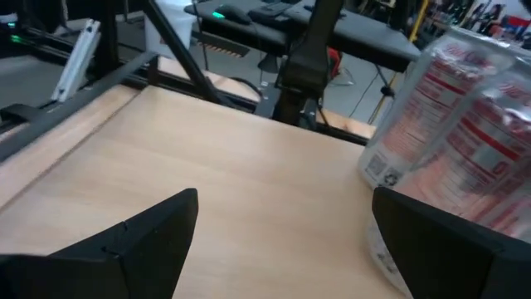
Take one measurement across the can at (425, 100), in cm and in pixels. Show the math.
Real size ≈ 12.6 cm
Opposite edges: (359, 170), (487, 37)
Size in the image = √((487 − 359)² + (170 − 37)²) = 185 px
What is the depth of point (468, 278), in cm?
6.3
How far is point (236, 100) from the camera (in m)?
0.544
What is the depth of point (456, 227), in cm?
6.9
